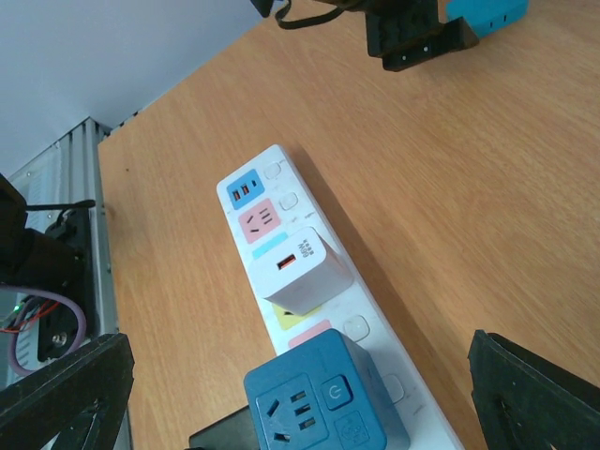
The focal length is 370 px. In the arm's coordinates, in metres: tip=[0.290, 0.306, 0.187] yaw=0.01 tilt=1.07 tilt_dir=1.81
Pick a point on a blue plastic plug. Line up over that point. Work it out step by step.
Blue plastic plug: at (320, 397)
Going straight down, the gripper lands at: (381, 399)
Gap right in the picture ~ -0.027 m
Gap up in the picture ~ 0.001 m
Picture right, in the arm's axes = (cos(yaw), sin(yaw)) = (cos(0.01), sin(0.01)) = (1.000, 0.010)
Picture up, in the arm's axes = (-sin(yaw), cos(yaw)) = (-0.010, 1.000)
Move = gap right * picture right + gap up * picture up = -0.027 * (1.000, 0.010) + 0.001 * (-0.010, 1.000) = (-0.027, 0.001) m
New position = tip + move = (0.290, 0.306) + (-0.027, 0.001) = (0.263, 0.307) m
Distance to move = sqrt((-0.027)**2 + 0.001**2) = 0.027 m
Lined up before moving (within 0.02 m)? 0.027 >= 0.02, so no
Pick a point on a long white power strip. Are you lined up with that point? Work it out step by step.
Long white power strip: at (267, 202)
Going straight down, the gripper lands at: (381, 399)
Gap right in the picture ~ -0.090 m
Gap up in the picture ~ 0.169 m
Picture right, in the arm's axes = (cos(yaw), sin(yaw)) = (cos(0.01), sin(0.01)) = (1.000, 0.010)
Picture up, in the arm's axes = (-sin(yaw), cos(yaw)) = (-0.010, 1.000)
Move = gap right * picture right + gap up * picture up = -0.090 * (1.000, 0.010) + 0.169 * (-0.010, 1.000) = (-0.092, 0.168) m
New position = tip + move = (0.290, 0.306) + (-0.092, 0.168) = (0.198, 0.474) m
Distance to move = sqrt((-0.092)**2 + 0.168**2) = 0.192 m
Lined up (within 0.02 m)? 0.192 >= 0.02, so no
